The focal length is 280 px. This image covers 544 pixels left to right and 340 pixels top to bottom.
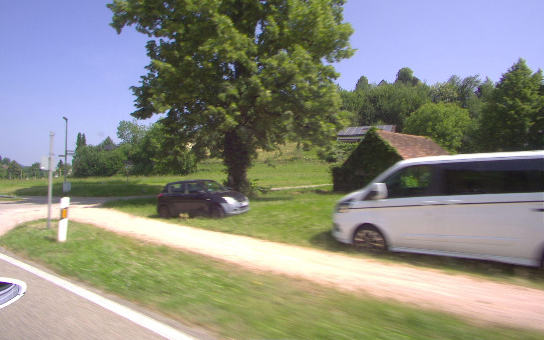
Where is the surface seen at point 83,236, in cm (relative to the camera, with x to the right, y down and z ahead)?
(-428, 133, 630)

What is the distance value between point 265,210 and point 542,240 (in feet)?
26.6

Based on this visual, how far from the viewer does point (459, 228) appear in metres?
4.80

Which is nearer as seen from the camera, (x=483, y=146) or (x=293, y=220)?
(x=293, y=220)

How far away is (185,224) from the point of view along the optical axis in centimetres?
936

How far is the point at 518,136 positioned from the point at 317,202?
99.2ft

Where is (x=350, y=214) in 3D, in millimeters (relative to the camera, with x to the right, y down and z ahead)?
(1671, 804, 5956)

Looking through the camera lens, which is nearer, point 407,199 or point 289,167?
point 407,199

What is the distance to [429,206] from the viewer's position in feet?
16.5

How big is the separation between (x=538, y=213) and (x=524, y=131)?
39602mm

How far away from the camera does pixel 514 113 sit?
29.3 m

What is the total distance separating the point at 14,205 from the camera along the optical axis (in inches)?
609

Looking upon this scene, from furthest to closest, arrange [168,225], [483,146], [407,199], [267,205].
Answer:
1. [483,146]
2. [267,205]
3. [168,225]
4. [407,199]

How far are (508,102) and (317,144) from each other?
1154 inches

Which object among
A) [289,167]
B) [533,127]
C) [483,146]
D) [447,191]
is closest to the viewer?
[447,191]

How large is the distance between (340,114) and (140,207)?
1148cm

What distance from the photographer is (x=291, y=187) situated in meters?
27.7

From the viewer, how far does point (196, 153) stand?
611 inches

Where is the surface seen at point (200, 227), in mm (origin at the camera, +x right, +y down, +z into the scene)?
(-2254, 1600, 8761)

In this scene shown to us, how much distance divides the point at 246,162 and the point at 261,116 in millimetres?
3107

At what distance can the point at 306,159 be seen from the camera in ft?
224

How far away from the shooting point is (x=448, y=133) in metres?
49.3

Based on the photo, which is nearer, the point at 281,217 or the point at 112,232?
the point at 112,232
